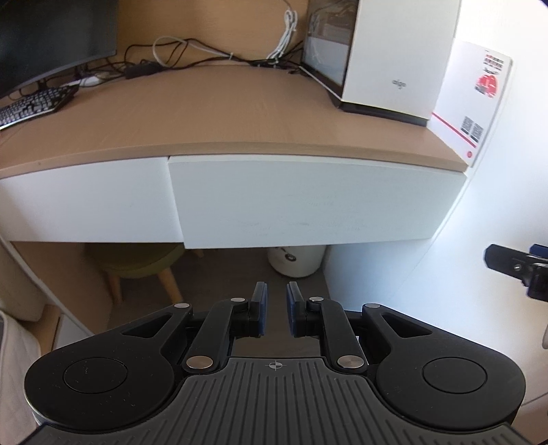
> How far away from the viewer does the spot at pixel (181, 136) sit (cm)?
28.5 centimetres
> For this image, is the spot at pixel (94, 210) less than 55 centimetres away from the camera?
yes
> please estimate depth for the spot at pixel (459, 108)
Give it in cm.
35.0 centimetres
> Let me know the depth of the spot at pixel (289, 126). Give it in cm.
32.8 centimetres
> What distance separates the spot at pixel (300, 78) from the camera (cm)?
58.9 centimetres
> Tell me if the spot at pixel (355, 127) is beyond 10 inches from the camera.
yes
